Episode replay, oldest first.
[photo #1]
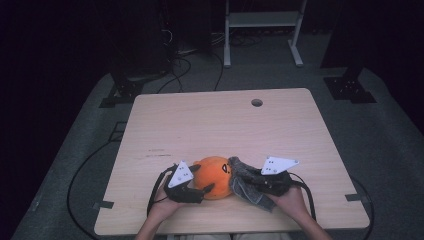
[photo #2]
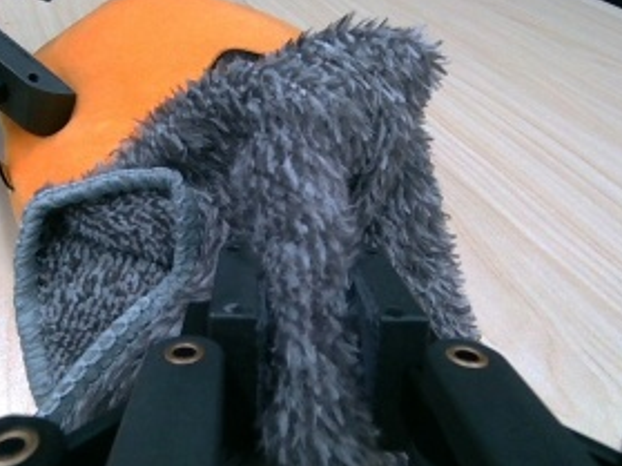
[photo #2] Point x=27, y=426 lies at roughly 2.2 inches from the camera.
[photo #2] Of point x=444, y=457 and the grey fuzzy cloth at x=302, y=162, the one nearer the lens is point x=444, y=457.
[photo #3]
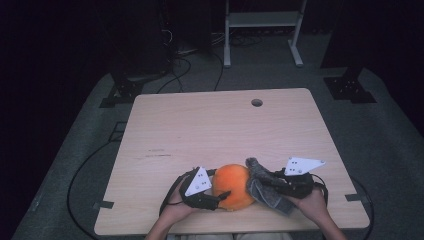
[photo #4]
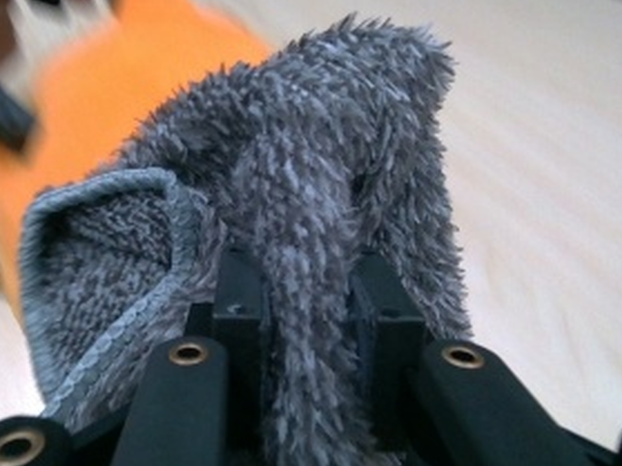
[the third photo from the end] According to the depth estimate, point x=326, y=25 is 15.1 inches from the camera.
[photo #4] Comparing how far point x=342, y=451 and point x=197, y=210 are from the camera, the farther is point x=197, y=210.
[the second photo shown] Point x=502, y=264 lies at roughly 9.0 inches from the camera.
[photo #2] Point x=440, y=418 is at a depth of 2.5 inches.
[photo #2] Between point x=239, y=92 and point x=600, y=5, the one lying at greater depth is point x=600, y=5.
